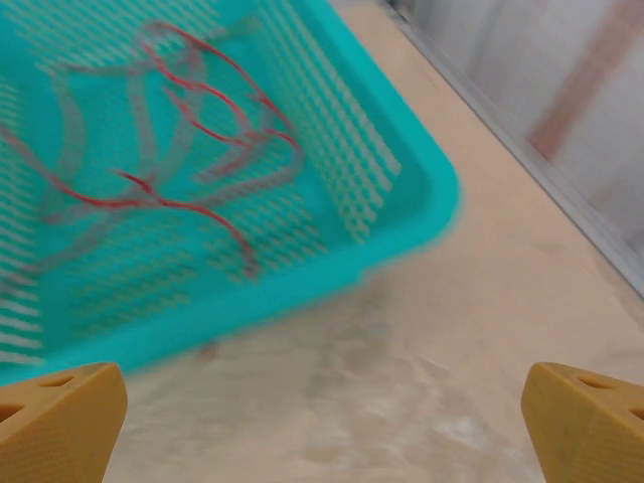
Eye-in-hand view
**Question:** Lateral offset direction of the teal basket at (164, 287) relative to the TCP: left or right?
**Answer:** left

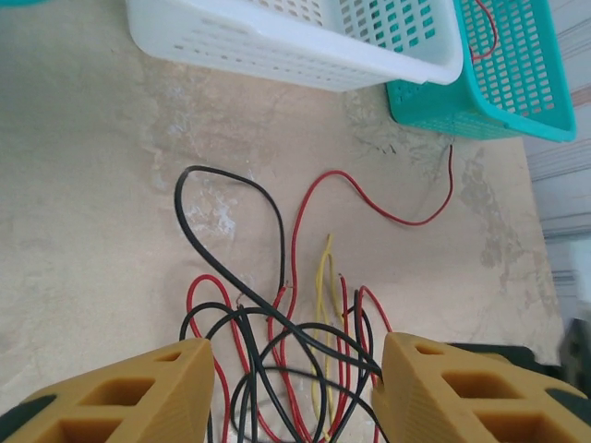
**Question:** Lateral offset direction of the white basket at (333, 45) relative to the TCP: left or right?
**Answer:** right

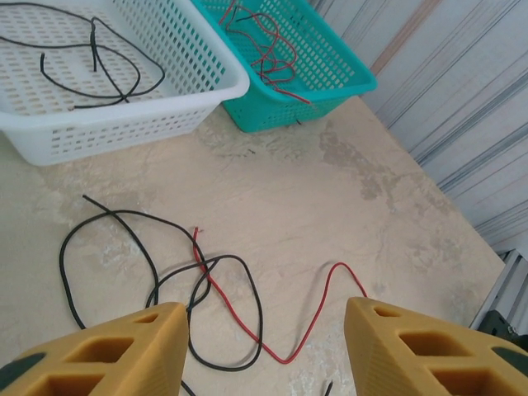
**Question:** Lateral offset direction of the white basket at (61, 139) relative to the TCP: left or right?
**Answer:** left

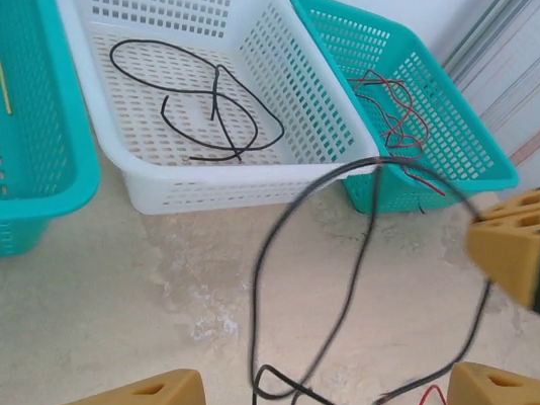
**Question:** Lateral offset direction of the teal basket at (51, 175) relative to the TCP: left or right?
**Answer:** left

